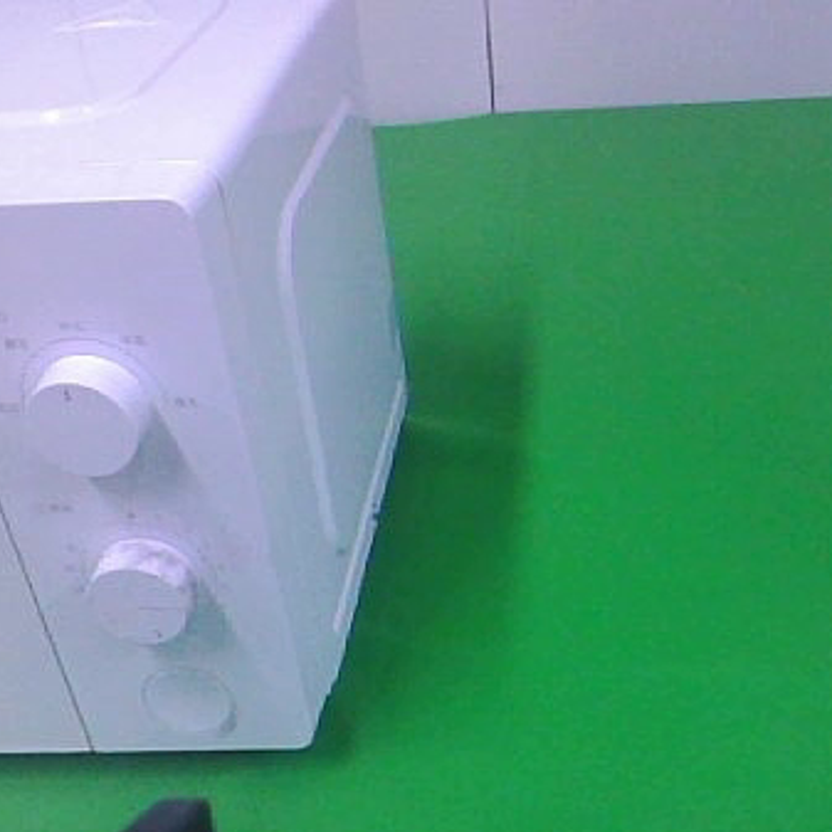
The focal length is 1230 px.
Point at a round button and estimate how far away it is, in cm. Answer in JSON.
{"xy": [87, 408], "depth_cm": 38.8}
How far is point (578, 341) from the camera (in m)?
0.776
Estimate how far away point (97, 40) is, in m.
0.495
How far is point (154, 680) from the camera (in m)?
0.480
